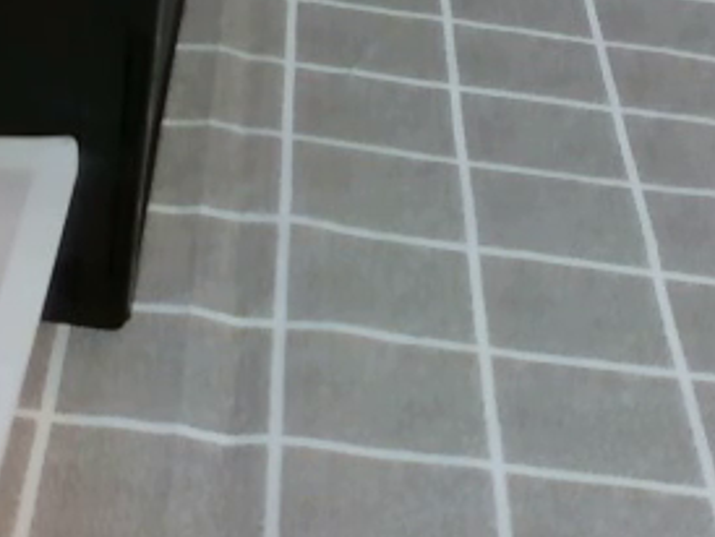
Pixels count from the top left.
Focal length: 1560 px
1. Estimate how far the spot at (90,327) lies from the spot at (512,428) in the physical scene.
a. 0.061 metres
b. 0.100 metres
b
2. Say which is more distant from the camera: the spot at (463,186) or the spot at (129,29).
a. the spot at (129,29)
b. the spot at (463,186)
b
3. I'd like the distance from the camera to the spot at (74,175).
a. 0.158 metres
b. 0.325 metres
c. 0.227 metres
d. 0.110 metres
b
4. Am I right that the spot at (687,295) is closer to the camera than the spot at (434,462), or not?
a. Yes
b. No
b
